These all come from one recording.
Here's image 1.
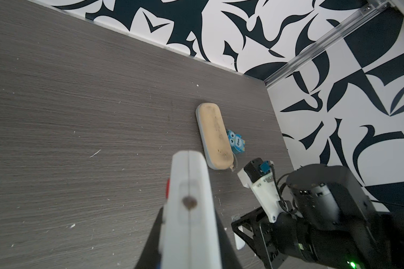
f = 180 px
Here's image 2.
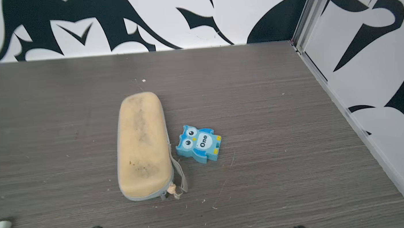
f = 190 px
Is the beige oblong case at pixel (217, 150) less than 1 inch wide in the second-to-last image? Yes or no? No
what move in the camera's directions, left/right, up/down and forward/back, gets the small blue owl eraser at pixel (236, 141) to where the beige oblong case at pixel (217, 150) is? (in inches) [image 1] 3.0 to the left, 0.4 down, 3.4 back
